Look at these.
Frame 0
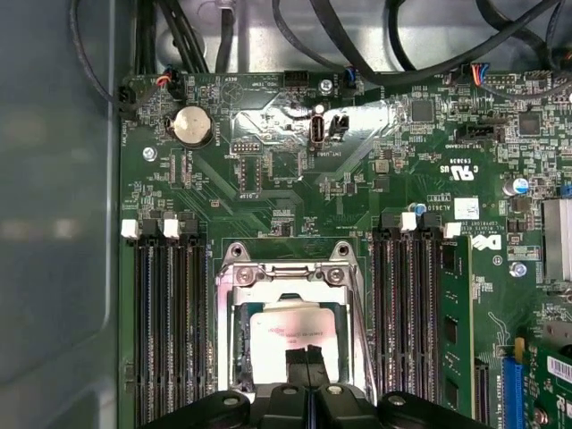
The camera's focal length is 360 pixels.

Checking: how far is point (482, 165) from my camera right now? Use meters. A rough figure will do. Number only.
0.19
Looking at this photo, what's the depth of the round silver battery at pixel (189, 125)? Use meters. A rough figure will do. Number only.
0.18
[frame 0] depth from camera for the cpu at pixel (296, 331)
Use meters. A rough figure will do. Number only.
0.18
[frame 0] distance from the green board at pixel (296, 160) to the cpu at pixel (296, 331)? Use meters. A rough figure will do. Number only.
0.09
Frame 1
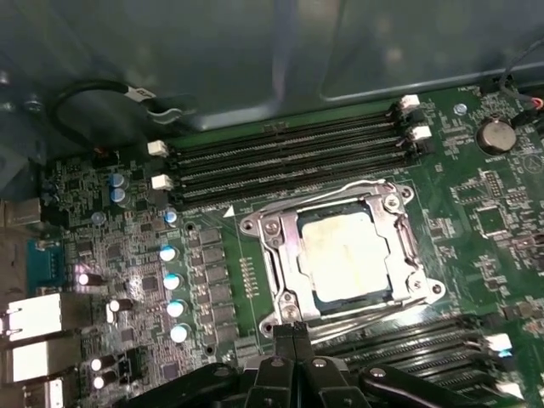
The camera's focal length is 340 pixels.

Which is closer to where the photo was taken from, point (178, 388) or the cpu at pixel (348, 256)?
point (178, 388)
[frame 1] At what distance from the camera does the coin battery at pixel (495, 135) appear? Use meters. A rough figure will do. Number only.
0.20
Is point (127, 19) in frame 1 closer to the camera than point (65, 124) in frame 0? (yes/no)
yes
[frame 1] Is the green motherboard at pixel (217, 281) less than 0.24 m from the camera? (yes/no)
yes
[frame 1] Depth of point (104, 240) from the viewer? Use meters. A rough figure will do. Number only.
0.19
